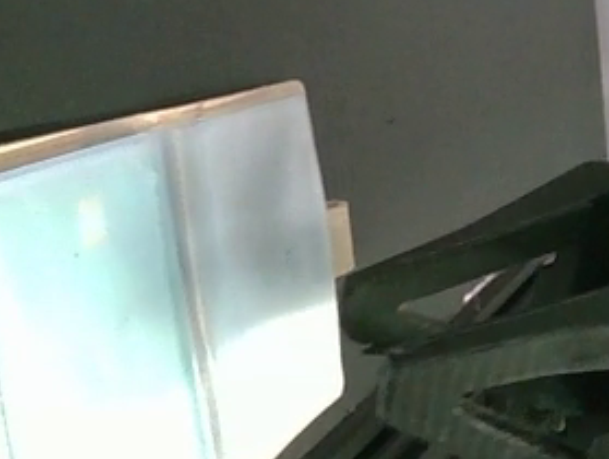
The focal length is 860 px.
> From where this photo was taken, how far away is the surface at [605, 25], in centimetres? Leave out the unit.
73.6
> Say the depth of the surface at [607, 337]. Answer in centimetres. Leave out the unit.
17.0
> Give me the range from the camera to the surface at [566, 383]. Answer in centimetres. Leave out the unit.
20.1
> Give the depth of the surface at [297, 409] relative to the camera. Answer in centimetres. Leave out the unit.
25.5
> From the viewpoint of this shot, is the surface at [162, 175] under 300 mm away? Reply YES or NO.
YES
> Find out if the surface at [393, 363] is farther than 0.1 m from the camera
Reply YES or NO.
YES
